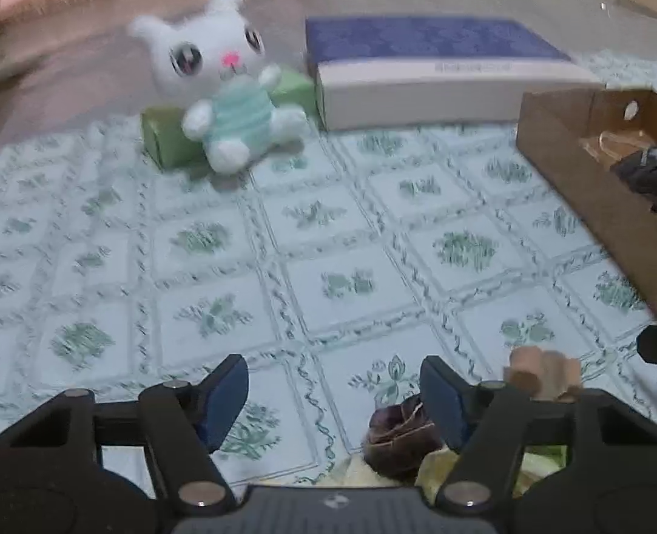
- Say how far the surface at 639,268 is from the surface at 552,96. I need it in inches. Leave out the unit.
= 8.7
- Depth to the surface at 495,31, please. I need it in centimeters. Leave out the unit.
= 58.1
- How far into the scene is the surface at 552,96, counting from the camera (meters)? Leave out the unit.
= 0.419
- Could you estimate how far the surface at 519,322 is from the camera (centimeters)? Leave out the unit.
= 29.8
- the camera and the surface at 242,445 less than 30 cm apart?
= yes
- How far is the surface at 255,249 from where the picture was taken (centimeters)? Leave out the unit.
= 36.0
